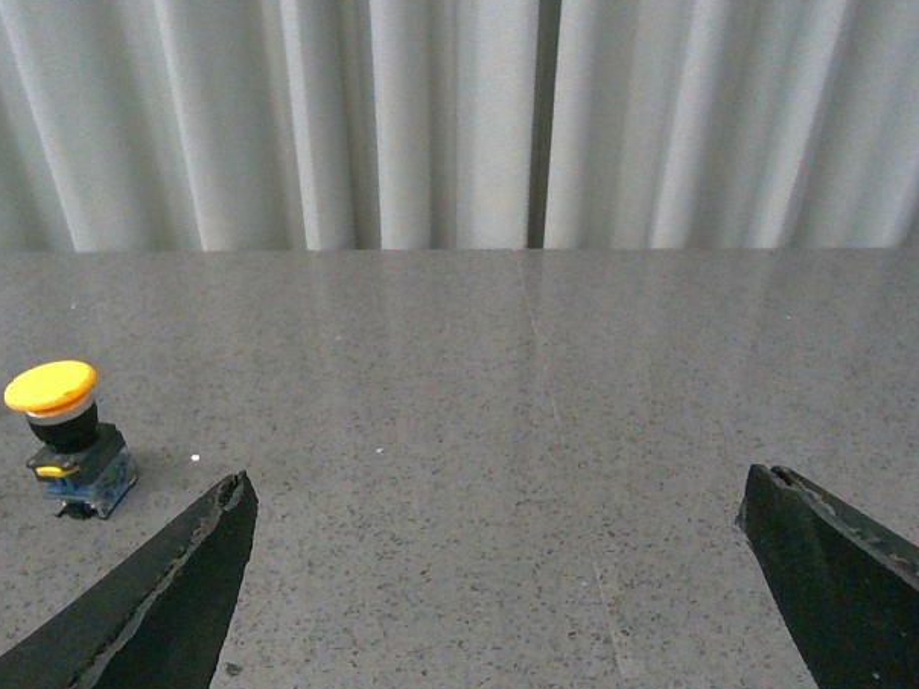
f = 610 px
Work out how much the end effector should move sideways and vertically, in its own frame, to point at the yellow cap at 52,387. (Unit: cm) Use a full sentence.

To line the gripper up with the yellow cap at 52,387 in its own frame, it should move 19.1 centimetres to the left and 8.9 centimetres down.

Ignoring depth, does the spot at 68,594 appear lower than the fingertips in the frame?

Yes.

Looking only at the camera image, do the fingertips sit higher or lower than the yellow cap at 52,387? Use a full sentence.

The fingertips are lower in the camera image.

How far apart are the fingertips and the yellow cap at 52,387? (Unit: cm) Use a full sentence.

The distance from the fingertips to the yellow cap at 52,387 is 26.7 centimetres.

